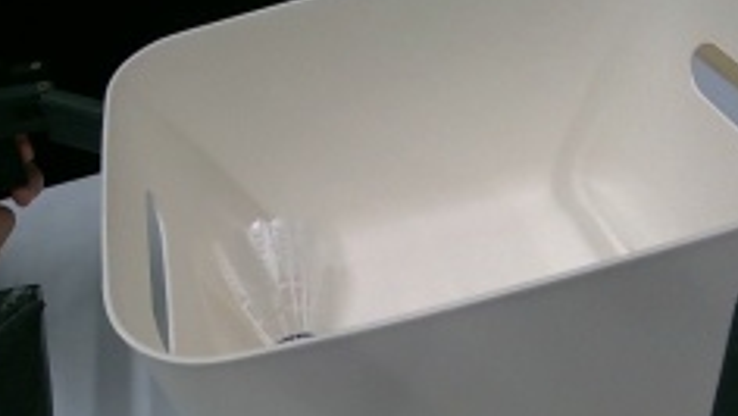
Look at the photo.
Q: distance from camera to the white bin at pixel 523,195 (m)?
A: 0.413
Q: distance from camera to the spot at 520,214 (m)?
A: 0.405
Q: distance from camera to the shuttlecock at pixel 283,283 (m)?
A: 0.331
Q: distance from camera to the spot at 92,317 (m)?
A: 0.376
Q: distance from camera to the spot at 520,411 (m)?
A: 0.236
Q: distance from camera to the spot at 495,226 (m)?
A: 0.400
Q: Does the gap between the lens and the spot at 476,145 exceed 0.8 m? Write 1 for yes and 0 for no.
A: 0
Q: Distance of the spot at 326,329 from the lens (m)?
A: 0.353
